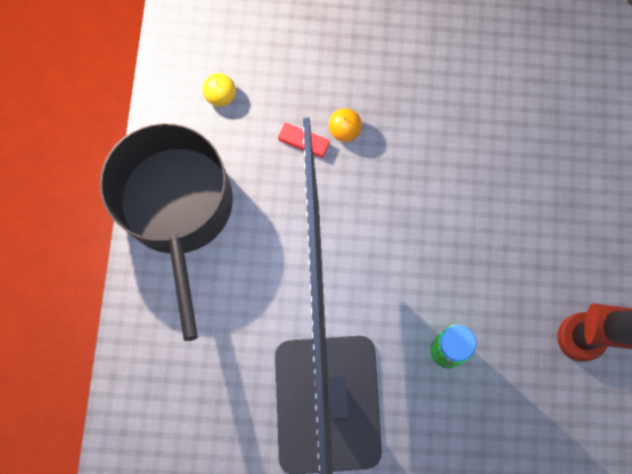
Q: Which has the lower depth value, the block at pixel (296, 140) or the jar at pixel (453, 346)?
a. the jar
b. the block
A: a. the jar
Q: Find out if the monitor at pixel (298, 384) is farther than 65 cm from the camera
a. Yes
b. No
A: a. Yes
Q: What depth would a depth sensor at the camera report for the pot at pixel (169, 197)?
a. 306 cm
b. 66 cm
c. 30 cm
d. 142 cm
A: d. 142 cm
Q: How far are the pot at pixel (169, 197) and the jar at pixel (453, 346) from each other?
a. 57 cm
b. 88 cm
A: a. 57 cm
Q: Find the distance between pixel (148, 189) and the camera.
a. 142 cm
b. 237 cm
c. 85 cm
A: a. 142 cm
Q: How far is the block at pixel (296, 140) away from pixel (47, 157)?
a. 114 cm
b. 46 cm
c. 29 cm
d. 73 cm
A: a. 114 cm
